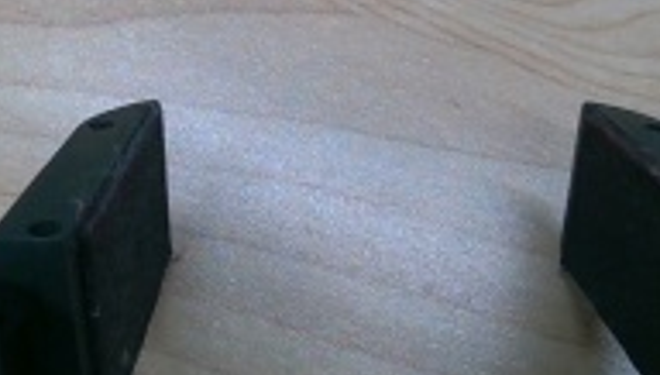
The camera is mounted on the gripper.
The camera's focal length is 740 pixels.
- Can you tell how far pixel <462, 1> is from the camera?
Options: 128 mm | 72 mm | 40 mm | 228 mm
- 128 mm
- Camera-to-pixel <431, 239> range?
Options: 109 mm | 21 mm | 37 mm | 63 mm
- 109 mm
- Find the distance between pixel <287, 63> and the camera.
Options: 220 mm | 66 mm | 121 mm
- 121 mm
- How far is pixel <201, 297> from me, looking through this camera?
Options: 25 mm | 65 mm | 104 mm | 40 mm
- 104 mm
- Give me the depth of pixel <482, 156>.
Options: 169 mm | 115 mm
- 115 mm
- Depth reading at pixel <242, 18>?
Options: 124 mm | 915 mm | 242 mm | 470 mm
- 124 mm
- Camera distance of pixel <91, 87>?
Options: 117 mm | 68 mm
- 117 mm
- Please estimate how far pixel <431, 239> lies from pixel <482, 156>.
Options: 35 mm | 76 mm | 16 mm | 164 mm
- 16 mm
